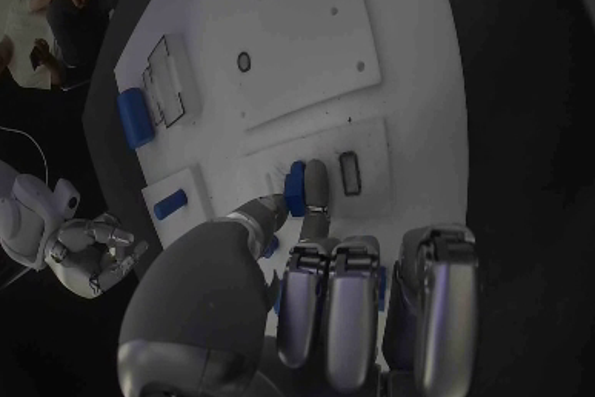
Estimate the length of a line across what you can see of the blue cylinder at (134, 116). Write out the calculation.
Physical span ≈ 6.3 cm
Endpoints: (126, 89), (143, 143)
Span in pixels = √((143 - 126)² + (143 - 89)²) = 57 px
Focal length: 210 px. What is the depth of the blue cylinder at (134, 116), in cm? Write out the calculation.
Distance = focal length · physical span / span in pixels = 210 · 6.3 / 57 = 23.2 cm
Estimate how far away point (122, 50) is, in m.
0.242
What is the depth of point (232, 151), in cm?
18.9
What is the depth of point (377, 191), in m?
0.125
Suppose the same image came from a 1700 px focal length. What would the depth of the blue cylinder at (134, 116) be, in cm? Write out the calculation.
Distance = focal length · physical span / span in pixels = 1700 · 6.3 / 57 = 187.9 cm
